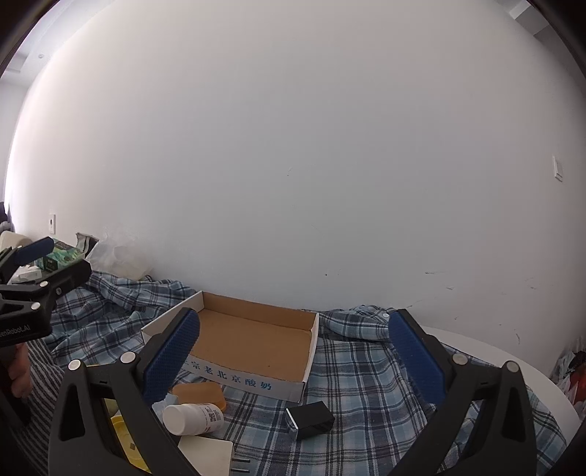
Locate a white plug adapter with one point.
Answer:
(209, 454)

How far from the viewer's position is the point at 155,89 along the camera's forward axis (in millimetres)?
446

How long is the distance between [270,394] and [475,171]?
0.64 meters

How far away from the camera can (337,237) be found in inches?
18.33

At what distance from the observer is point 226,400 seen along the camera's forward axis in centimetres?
21.1

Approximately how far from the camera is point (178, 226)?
49.7cm

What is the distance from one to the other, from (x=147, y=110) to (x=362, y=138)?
58.6 centimetres

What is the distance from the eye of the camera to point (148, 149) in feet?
1.56

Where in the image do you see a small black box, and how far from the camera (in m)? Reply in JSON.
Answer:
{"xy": [311, 417], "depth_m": 0.171}

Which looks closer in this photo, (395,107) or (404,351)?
(404,351)

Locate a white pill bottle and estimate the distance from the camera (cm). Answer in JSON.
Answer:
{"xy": [192, 417], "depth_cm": 13.7}

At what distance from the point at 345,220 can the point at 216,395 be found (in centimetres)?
39.1

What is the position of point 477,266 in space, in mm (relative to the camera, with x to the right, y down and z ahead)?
(483, 58, 438)

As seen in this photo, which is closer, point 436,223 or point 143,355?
point 143,355

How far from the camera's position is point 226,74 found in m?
0.43

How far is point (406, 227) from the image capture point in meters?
0.45

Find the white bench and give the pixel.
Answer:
(542,383)

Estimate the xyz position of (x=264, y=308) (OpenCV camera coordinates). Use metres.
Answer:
(-0.052, 0.118, 0.404)

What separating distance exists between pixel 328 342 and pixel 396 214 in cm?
29.8

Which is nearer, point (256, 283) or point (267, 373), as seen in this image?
point (267, 373)

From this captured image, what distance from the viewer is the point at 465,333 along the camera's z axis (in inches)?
18.15
